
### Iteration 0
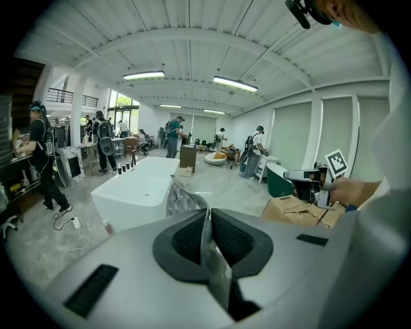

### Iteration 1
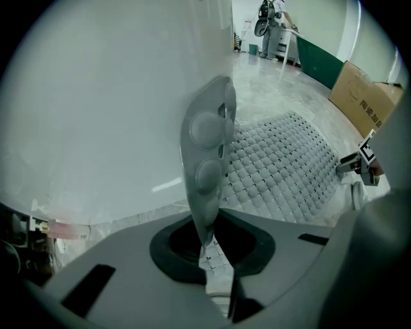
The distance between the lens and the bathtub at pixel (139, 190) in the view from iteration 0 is 0.8 metres.
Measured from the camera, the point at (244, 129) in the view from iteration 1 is 0.3 metres away.
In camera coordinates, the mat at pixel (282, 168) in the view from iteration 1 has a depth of 0.2 metres.
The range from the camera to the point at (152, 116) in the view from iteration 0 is 4.7 metres.
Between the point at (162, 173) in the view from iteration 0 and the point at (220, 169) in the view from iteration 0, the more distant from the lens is the point at (220, 169) in the view from iteration 0.
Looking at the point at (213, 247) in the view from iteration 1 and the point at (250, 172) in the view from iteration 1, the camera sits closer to the point at (213, 247) in the view from iteration 1.
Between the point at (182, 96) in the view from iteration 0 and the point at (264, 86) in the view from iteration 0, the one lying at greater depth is the point at (182, 96) in the view from iteration 0.
